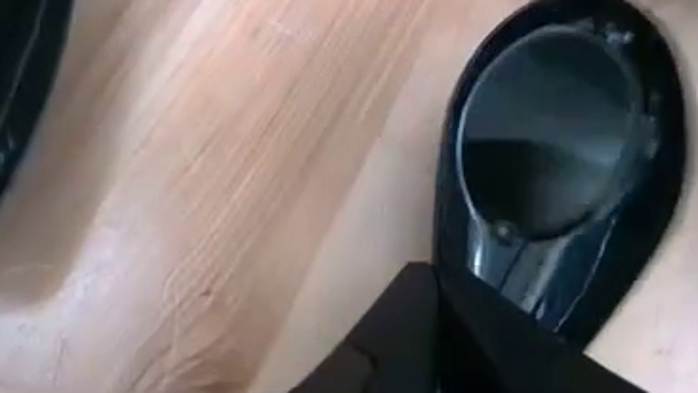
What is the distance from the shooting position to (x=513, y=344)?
74 millimetres

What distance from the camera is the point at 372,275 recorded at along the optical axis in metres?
0.12

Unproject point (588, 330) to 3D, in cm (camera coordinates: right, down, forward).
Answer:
(4.7, 2.6, 11.8)

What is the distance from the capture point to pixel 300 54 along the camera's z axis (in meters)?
0.12

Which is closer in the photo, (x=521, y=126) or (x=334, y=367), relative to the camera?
(x=334, y=367)

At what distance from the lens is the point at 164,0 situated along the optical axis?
0.403ft

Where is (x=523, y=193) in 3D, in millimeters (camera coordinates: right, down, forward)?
(33, -1, 114)

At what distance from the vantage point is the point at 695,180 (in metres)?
0.13

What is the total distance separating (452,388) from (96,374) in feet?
0.20

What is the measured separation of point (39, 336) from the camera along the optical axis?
10.6 centimetres

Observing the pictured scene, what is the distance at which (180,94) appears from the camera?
11.9cm

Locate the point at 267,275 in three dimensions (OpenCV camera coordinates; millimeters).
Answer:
(-15, 14, 114)

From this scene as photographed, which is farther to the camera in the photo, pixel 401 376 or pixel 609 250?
pixel 609 250

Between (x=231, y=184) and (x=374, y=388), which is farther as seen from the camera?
(x=231, y=184)

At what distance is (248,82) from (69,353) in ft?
0.19

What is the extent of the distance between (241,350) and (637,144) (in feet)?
0.27

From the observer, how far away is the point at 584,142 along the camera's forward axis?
4.54 inches

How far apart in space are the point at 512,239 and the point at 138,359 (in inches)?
2.73

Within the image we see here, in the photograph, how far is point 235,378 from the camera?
4.29 inches

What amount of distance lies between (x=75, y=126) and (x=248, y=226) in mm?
36

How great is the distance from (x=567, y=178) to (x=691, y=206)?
0.130 feet
